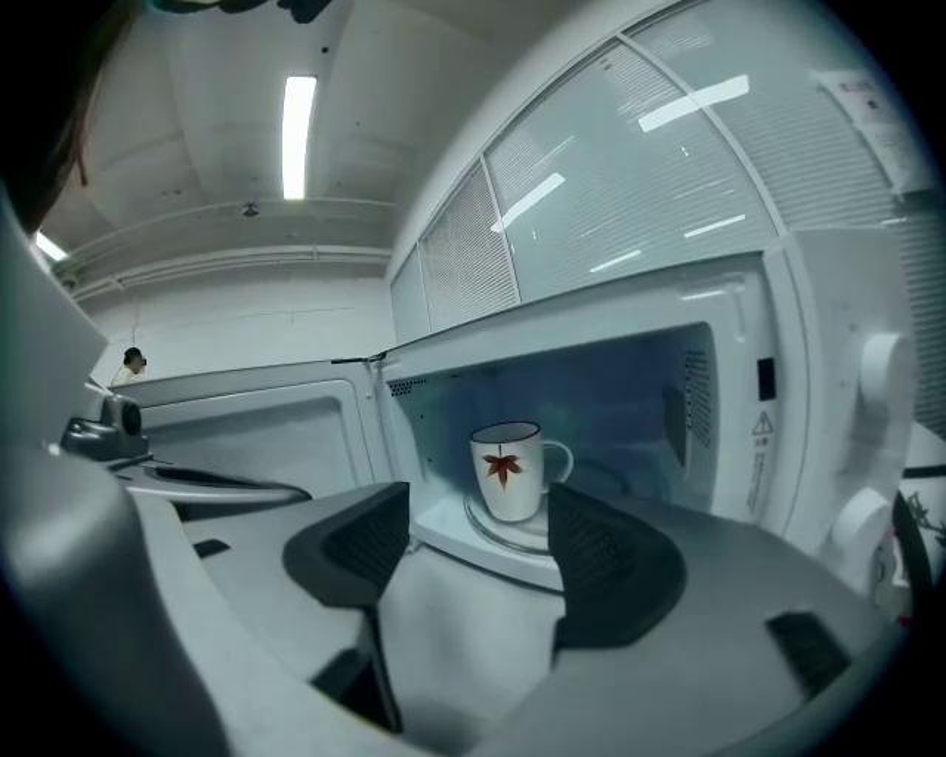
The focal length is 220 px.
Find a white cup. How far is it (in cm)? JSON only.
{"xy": [507, 450], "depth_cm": 19.7}
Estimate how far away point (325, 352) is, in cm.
253.5
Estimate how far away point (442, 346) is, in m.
0.187
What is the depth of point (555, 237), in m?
0.877
